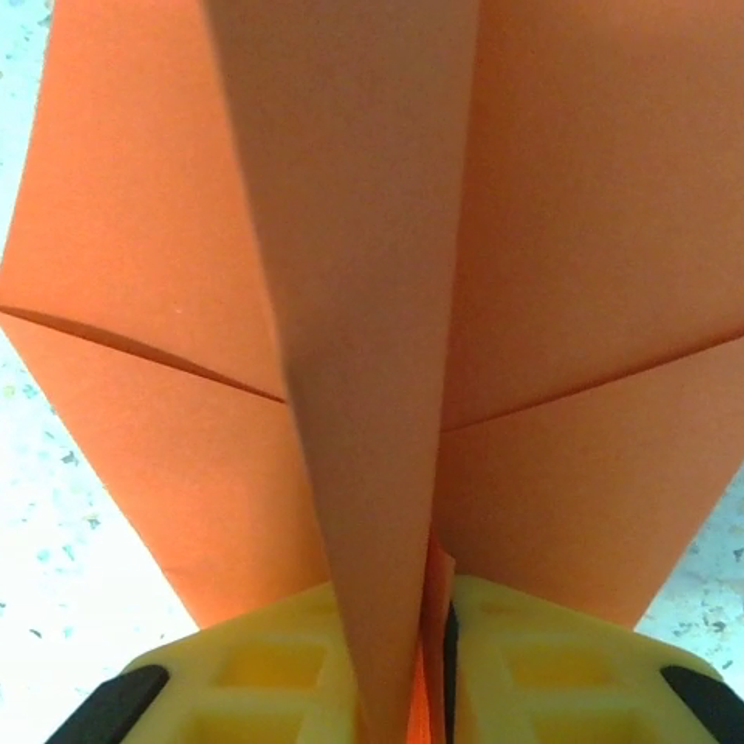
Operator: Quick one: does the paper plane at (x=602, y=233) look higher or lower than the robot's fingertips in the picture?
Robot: Higher.
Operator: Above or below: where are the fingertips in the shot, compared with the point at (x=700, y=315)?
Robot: Below.
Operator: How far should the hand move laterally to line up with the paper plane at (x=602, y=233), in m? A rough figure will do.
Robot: Right by 0.02 metres.
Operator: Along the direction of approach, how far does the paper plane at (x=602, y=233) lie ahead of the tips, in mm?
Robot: Approx. 7 millimetres.
